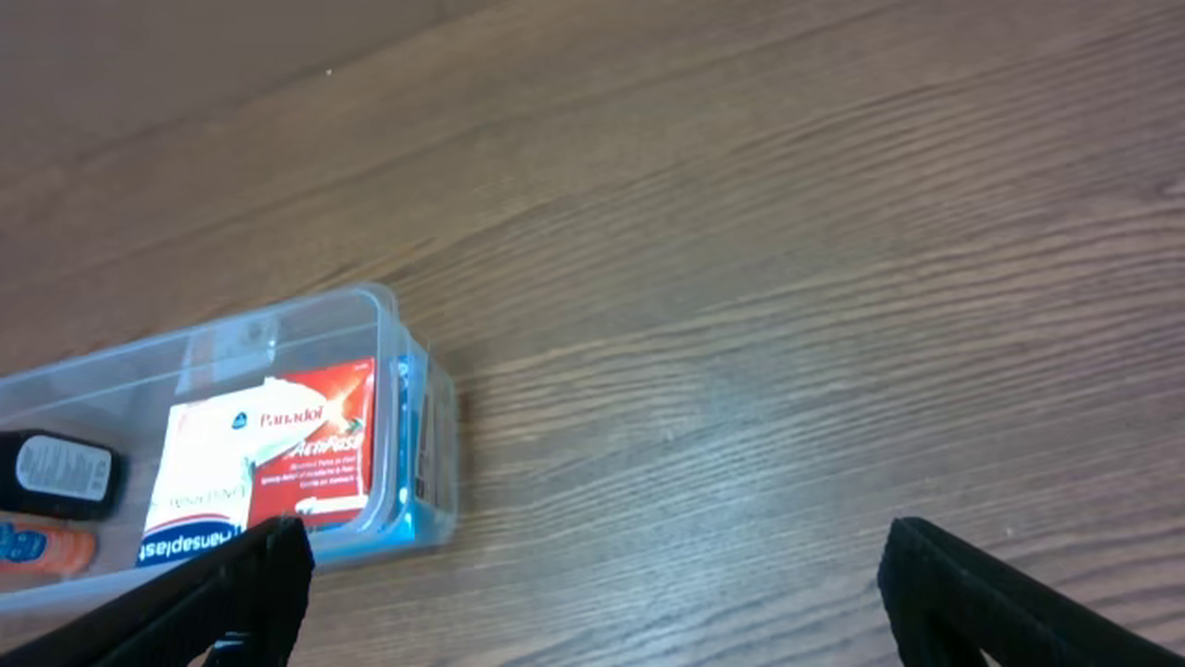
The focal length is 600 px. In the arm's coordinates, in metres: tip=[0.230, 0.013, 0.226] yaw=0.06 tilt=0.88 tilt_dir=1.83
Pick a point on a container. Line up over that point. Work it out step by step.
Container: at (100, 397)
Where the gripper would land: (694, 592)
Error right in the image: about -0.366 m
Error up in the image: about 0.111 m
Image right, in the arm's axes = (cos(yaw), sin(yaw)) = (cos(0.06), sin(0.06)) = (0.998, 0.060)
Image up, in the arm's axes = (-sin(yaw), cos(yaw)) = (-0.060, 0.998)
Move = error right * image right + error up * image up = -0.366 * (0.998, 0.060) + 0.111 * (-0.060, 0.998) = (-0.372, 0.089) m
Target = tip + move = (0.230, 0.013) + (-0.372, 0.089) = (-0.142, 0.102) m
Length of the move = sqrt((-0.372)^2 + 0.089^2) = 0.382 m
Lined up before the move (within 0.02 m)? 0.382 >= 0.02, so no
